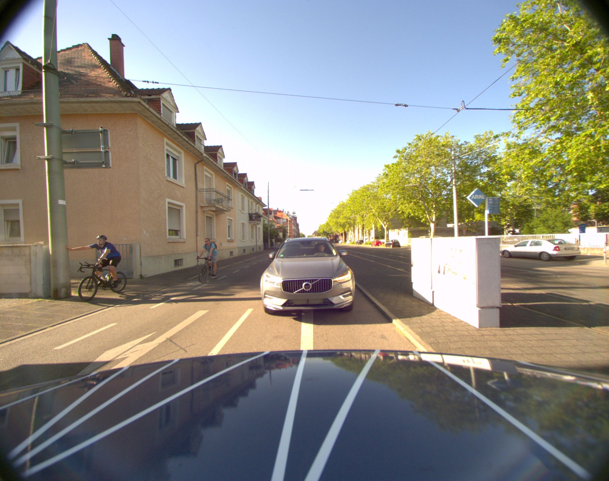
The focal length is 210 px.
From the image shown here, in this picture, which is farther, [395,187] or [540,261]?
[395,187]

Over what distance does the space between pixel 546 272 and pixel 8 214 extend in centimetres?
2340

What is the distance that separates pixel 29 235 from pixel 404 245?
46.7 m

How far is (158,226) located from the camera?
10.5 meters

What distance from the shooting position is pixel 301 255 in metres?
7.28

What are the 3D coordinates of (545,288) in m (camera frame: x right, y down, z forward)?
(6.95, 1.32, 6.19)

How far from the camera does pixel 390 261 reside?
14735 mm

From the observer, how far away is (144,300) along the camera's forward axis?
6.73m

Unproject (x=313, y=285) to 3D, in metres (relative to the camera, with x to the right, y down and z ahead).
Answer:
(0.14, 0.76, 3.78)

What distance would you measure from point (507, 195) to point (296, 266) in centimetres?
5475

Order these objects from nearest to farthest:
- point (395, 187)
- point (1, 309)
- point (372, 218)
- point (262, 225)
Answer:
point (1, 309), point (395, 187), point (262, 225), point (372, 218)

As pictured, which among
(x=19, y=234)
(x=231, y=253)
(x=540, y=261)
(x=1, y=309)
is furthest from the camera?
(x=231, y=253)

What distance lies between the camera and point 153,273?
32.7ft

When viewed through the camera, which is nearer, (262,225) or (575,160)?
(575,160)

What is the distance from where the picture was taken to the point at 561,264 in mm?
12846

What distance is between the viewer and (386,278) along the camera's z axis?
832 cm

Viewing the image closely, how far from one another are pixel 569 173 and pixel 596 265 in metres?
5.58

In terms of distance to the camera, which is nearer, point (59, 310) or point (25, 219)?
point (59, 310)

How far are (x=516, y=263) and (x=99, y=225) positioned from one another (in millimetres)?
22115

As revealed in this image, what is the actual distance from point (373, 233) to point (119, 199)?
67.2 metres

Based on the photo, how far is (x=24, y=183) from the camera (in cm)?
919

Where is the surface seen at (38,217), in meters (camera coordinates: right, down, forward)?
(-11.53, -1.09, 9.23)

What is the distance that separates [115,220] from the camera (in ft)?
30.3
